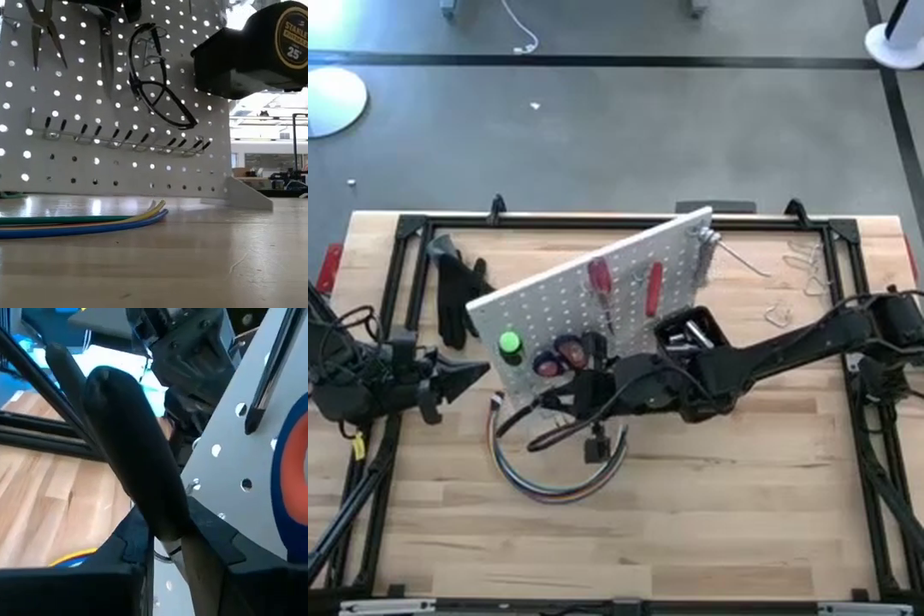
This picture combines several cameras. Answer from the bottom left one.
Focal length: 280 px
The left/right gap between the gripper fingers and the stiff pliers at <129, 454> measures 1.3 cm left.
